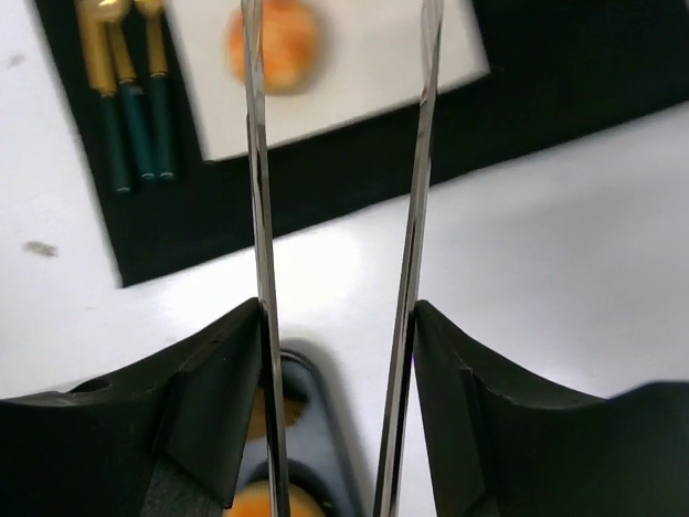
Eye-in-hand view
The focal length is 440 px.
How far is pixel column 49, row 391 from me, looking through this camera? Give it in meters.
Close to 0.404 meters.
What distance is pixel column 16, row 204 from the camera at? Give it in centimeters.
About 39.6 centimeters from the camera.
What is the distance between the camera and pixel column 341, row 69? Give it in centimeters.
Close to 31.4 centimeters.
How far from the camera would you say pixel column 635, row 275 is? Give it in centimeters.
30.0 centimeters or so.
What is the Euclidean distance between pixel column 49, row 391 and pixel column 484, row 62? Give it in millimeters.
~465 millimeters
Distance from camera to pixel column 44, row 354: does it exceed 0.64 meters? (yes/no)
no
